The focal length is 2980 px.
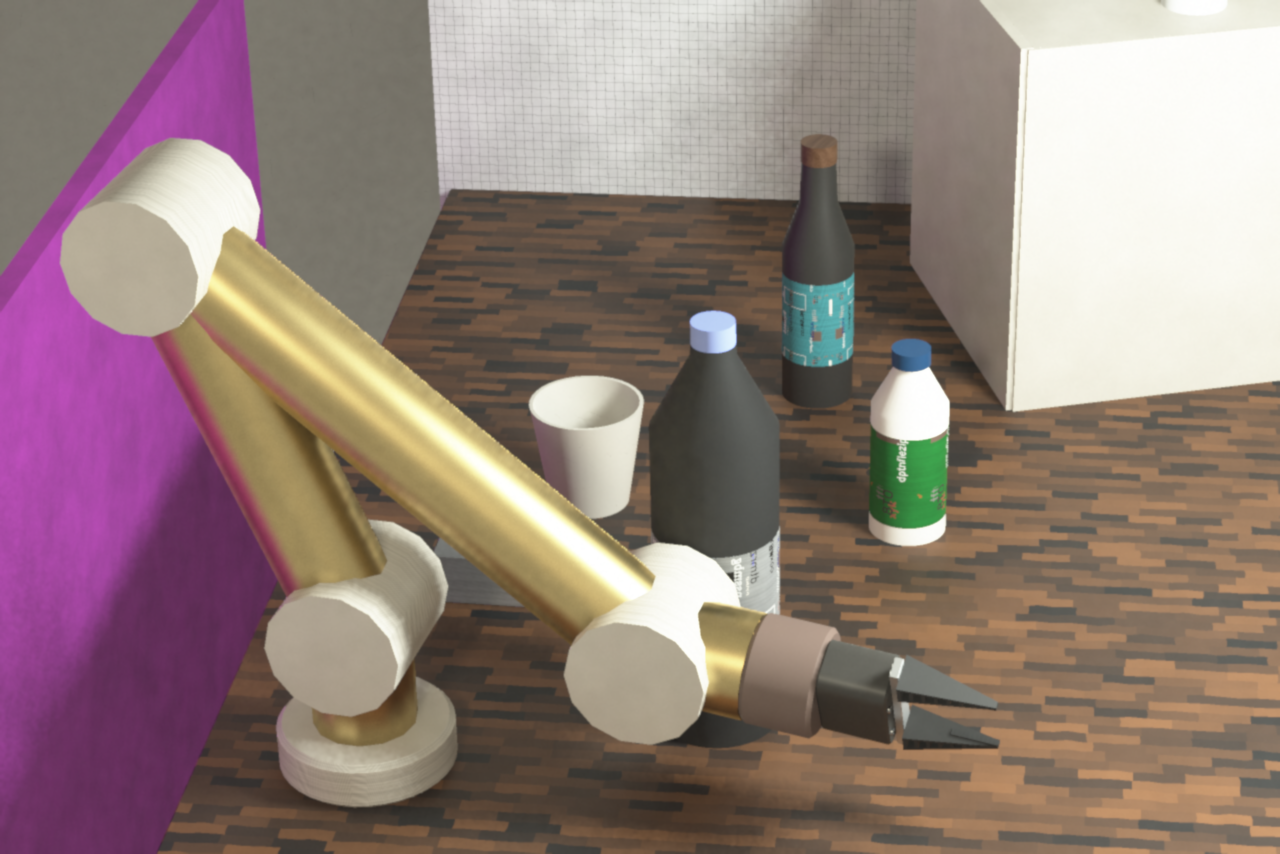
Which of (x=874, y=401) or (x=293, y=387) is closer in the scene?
(x=293, y=387)

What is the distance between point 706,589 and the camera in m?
1.972

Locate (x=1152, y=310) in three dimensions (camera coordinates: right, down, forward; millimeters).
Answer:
(426, -97, 2475)

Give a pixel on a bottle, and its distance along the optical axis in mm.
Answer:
(908, 450), 2268 mm

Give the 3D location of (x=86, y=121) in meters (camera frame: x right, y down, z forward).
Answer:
(-0.876, -0.483, 4.710)

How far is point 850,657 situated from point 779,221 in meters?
0.983

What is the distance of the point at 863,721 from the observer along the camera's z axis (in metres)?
1.932

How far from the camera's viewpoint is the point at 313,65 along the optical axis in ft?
16.067

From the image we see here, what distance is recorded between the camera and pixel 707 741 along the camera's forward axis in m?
2.073

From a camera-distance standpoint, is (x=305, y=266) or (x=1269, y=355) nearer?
(x=1269, y=355)

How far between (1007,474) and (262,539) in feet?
2.287

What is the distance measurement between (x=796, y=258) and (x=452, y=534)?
0.608 metres

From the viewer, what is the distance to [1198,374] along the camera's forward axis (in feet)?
8.247

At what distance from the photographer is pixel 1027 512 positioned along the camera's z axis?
2349 mm

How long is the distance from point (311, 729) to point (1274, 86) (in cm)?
94.8

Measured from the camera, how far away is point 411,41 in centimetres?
498.2

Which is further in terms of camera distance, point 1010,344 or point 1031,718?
point 1010,344

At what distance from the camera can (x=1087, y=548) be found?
2.299 meters
